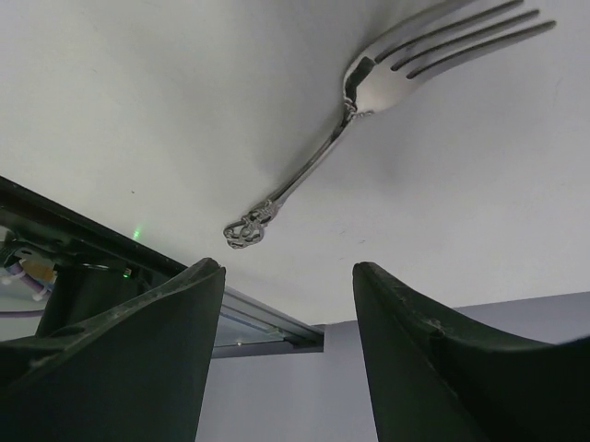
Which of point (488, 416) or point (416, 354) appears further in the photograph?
point (416, 354)

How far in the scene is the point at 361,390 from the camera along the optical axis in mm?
422

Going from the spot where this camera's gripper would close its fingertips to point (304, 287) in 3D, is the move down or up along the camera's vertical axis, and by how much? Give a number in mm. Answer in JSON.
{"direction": "down", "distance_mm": 44}

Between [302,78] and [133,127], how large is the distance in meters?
0.076

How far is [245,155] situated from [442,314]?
113 millimetres

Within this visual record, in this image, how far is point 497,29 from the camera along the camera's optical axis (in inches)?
4.36

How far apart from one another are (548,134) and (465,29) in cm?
7.0

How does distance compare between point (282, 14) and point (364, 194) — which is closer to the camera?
point (282, 14)

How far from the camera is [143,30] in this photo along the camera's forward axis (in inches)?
4.51

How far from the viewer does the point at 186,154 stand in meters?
0.168

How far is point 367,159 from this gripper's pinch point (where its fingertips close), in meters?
0.062

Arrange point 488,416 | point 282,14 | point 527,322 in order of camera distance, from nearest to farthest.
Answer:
point 488,416 < point 282,14 < point 527,322

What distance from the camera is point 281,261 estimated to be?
27.5 cm

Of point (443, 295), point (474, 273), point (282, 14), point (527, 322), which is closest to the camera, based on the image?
point (282, 14)

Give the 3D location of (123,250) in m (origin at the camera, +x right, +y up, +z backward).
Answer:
(-0.123, -0.024, -0.261)

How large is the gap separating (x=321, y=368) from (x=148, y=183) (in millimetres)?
361

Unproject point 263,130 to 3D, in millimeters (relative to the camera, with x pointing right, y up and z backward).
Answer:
(-12, 37, -152)

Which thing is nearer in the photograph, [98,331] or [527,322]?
[98,331]

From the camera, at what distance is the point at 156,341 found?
0.078 metres

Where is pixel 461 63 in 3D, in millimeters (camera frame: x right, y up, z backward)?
(57, 52, -122)

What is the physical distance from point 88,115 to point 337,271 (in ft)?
0.667

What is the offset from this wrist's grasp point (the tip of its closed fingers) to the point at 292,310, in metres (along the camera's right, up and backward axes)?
(0.003, -0.081, -0.242)

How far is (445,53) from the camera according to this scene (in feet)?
0.388

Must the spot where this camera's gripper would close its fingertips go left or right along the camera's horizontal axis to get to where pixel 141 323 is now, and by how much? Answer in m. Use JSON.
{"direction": "left", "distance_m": 0.030}

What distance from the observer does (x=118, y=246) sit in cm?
25.9

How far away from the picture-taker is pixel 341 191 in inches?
7.52

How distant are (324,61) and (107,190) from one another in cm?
13.9
